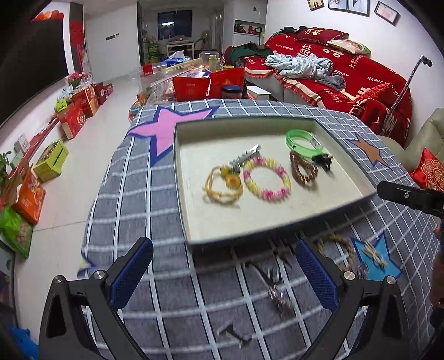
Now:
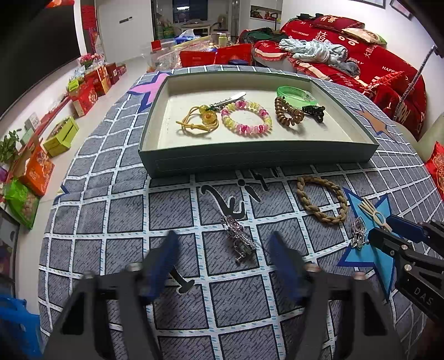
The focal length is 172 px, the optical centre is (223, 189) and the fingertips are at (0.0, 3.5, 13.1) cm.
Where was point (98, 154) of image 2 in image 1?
[117, 220]
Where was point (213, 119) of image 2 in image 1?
[238, 183]
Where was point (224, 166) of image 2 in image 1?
[258, 238]
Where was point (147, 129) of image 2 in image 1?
[182, 208]
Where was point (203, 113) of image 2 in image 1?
[226, 175]
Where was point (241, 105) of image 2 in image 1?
[259, 162]
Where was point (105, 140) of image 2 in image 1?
[121, 202]
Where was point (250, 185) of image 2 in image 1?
[283, 255]
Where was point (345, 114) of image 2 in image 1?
[349, 159]
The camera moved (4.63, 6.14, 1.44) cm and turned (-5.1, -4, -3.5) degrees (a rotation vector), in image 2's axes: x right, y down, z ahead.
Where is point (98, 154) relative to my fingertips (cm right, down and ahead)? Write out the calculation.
In image 1: (117, 220)
Lens distortion: too large to triangulate
Estimated depth: about 17.7 cm
Right of the camera: about -16.5 cm
Down from the camera: about -4.7 cm
From the fingertips = (right, down, depth) - fingertips = (-16.5, -4.7, 17.7) - (0.0, 3.5, 13.1) = (-16.5, -8.2, 4.6) cm
Is that point where the fingertips would close? no
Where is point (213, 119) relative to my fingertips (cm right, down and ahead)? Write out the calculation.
In image 1: (238, 183)
Lens distortion: too large to triangulate
Estimated depth: about 19.9 cm
Right of the camera: about -1.3 cm
Down from the camera: about -8.7 cm
From the fingertips = (right, down, depth) - fingertips = (-1.3, -8.7, 19.9) - (0.0, 3.5, 13.1) = (-1.3, -12.2, 6.8) cm
Is that point where the fingertips would close? no
